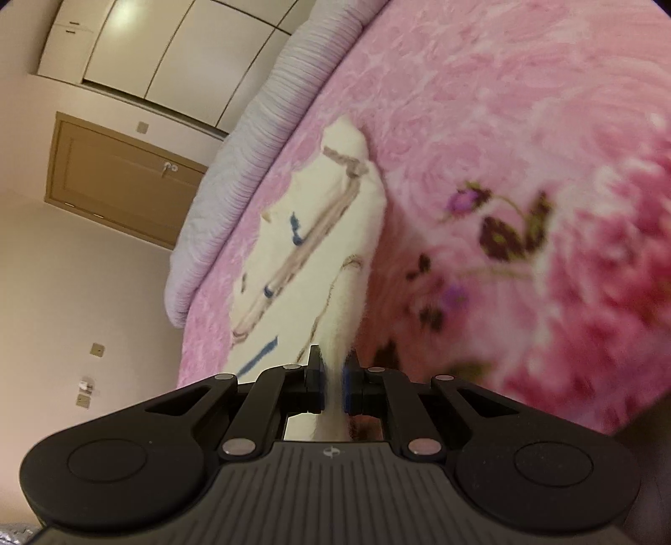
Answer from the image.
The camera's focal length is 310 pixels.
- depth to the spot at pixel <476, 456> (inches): 2.0
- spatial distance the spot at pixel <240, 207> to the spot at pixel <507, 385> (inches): 39.8
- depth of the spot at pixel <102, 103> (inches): 61.1
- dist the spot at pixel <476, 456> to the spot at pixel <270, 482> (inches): 1.6
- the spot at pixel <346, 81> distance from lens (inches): 25.4
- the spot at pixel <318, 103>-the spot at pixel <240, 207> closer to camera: spot at pixel <318, 103>
